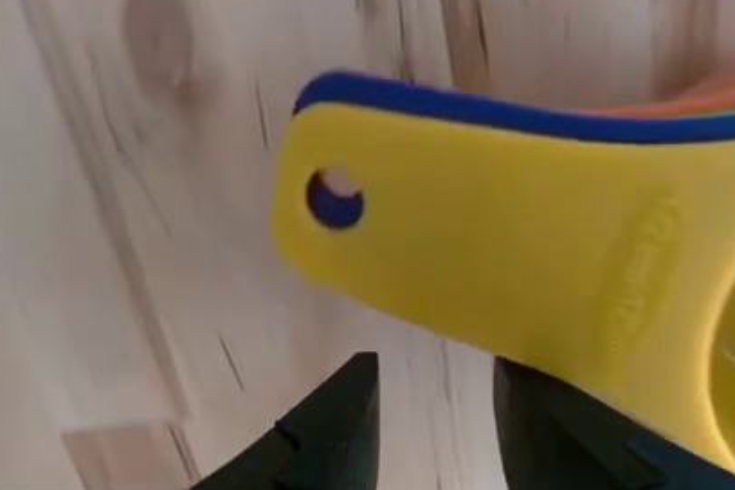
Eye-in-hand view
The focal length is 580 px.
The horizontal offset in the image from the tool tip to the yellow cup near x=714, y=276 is 3.3 cm to the right.
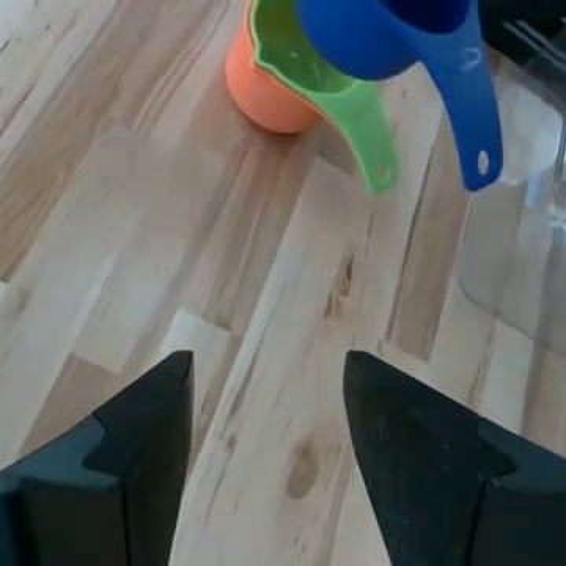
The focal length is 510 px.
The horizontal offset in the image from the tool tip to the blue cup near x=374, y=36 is 5.2 cm to the right.
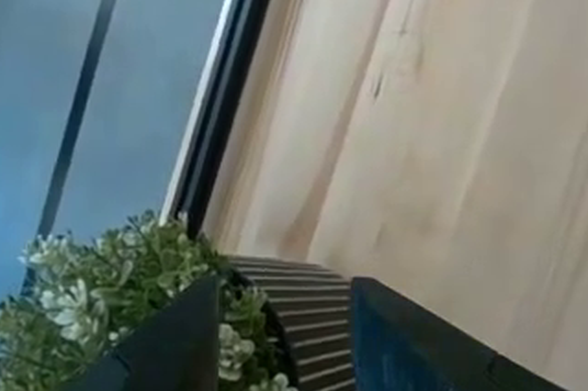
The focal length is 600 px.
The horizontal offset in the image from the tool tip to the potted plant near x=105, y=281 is 6.3 cm to the left.
